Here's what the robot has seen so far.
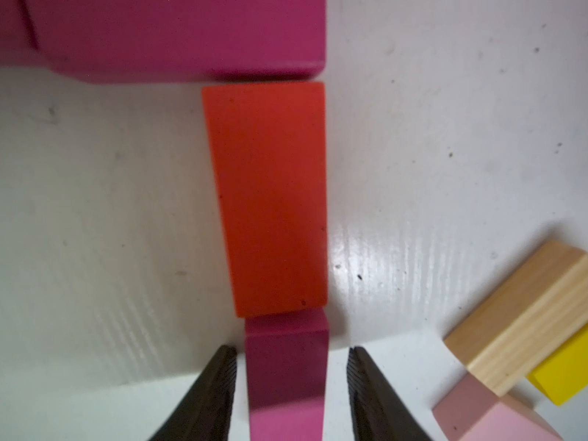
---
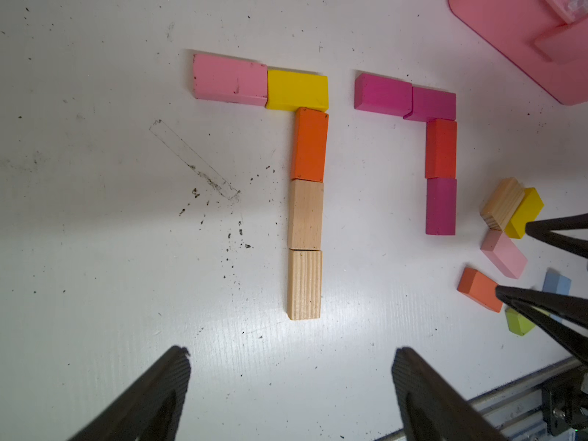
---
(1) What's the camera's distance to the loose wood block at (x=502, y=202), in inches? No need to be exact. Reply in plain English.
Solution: Maybe 12 inches.
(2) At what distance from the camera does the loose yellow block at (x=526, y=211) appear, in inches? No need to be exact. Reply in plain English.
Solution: Looks like 12 inches.
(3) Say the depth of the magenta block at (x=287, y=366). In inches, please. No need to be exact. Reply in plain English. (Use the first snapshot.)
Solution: It's about 3 inches away.
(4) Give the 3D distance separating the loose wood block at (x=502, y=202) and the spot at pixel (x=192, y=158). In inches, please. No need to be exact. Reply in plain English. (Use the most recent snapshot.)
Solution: Just about 14 inches.
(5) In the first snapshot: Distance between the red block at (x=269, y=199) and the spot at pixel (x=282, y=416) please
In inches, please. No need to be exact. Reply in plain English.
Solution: Just about 3 inches.
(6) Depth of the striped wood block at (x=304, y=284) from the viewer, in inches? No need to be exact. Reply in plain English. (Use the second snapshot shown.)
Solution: 9 inches, roughly.
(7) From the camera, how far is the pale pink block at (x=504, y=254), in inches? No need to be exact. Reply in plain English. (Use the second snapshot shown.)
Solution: Looks like 12 inches.
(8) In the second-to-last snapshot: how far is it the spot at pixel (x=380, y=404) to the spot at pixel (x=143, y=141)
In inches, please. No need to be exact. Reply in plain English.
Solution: Around 4 inches, point to point.
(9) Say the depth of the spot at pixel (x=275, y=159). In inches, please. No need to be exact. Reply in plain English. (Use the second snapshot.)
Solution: The spot at pixel (x=275, y=159) sits about 9 inches away.
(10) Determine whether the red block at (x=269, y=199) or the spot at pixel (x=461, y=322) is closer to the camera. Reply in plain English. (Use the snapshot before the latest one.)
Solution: That would be the red block at (x=269, y=199).
